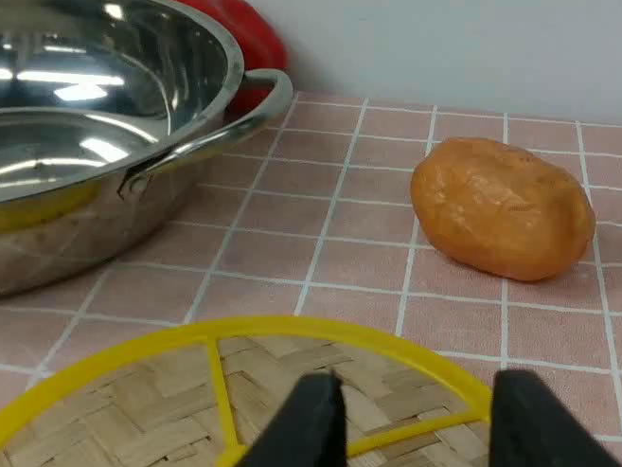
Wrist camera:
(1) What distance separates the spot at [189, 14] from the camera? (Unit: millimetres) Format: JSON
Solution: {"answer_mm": 471}
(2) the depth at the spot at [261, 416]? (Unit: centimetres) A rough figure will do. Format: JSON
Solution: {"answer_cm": 31}
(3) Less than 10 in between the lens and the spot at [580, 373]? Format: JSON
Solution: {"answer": false}
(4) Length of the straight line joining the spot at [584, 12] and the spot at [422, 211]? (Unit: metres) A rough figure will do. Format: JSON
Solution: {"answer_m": 0.21}
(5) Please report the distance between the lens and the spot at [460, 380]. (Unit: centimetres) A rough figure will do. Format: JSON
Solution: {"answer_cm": 33}
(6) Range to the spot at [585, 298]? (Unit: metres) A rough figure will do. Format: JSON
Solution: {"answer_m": 0.39}
